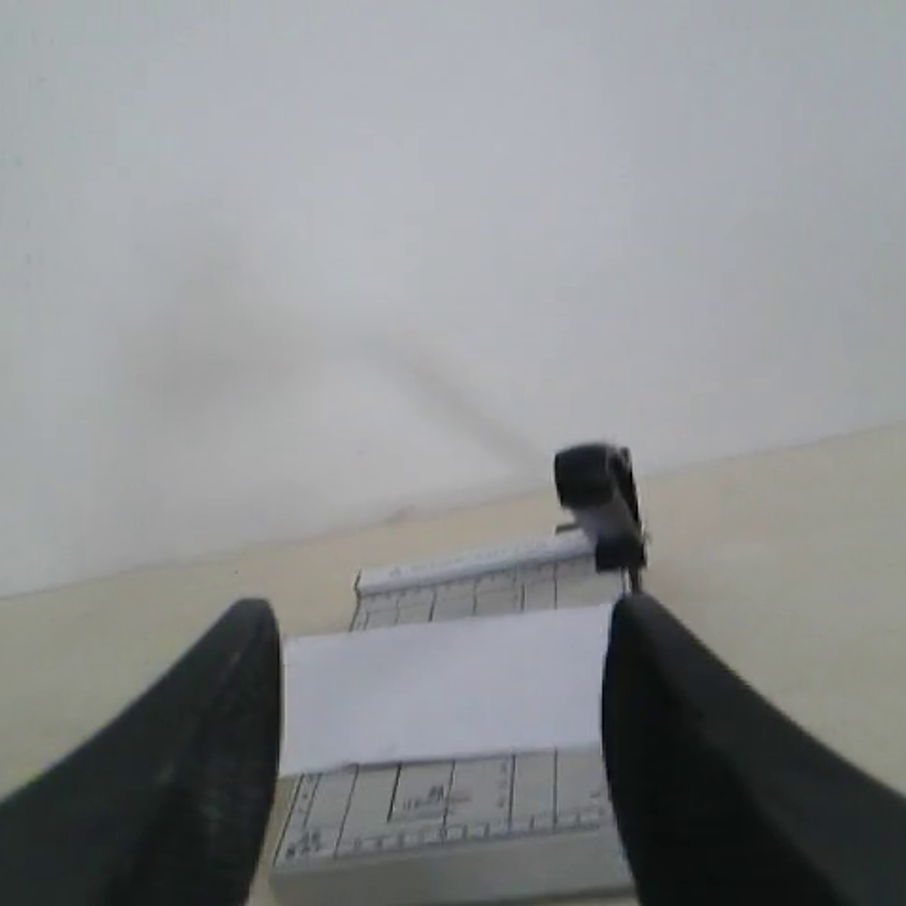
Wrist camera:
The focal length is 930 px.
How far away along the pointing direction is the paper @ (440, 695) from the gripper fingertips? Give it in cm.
Still 31.8 cm.
